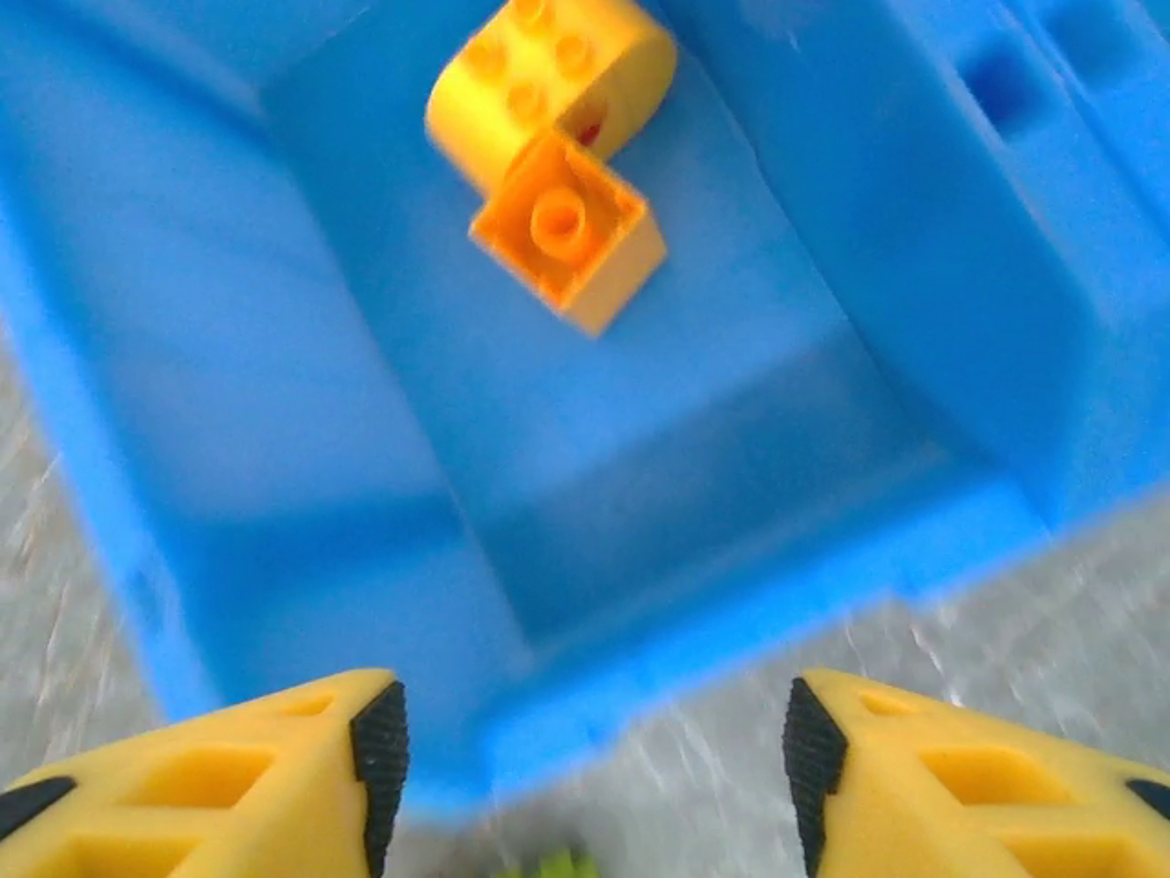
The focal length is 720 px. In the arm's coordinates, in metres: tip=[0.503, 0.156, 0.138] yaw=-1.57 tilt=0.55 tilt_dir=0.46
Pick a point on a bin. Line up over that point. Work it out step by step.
Bin: at (220, 368)
Where the gripper would land: (681, 595)
Offset right in the picture: about -0.093 m
Offset up in the picture: about 0.051 m
Picture right, in the arm's axes = (cos(yaw), sin(yaw)) = (cos(-1.57), sin(-1.57)) = (0.001, -1.000)
Picture up, in the arm's axes = (-sin(yaw), cos(yaw)) = (1.000, 0.001)
Move = offset right * picture right + offset up * picture up = -0.093 * (0.001, -1.000) + 0.051 * (1.000, 0.001) = (0.051, 0.093) m
Target = tip + move = (0.503, 0.156) + (0.051, 0.093) = (0.554, 0.249) m
Distance to move = sqrt(0.051^2 + 0.093^2) = 0.106 m
Lined up before moving (within 0.02 m)? 0.106 >= 0.02, so no
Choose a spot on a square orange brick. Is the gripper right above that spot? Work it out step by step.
Square orange brick: at (563, 233)
Where the gripper would land: (681, 595)
Offset right in the picture: about -0.028 m
Offset up in the picture: about 0.087 m
Picture right, in the arm's axes = (cos(yaw), sin(yaw)) = (cos(-1.57), sin(-1.57)) = (0.001, -1.000)
Picture up, in the arm's axes = (-sin(yaw), cos(yaw)) = (1.000, 0.001)
Move = offset right * picture right + offset up * picture up = -0.028 * (0.001, -1.000) + 0.087 * (1.000, 0.001) = (0.087, 0.028) m
Target = tip + move = (0.503, 0.156) + (0.087, 0.028) = (0.590, 0.184) m
Distance to move = sqrt(0.087^2 + 0.028^2) = 0.091 m
Lined up (within 0.02 m)? 0.091 >= 0.02, so no
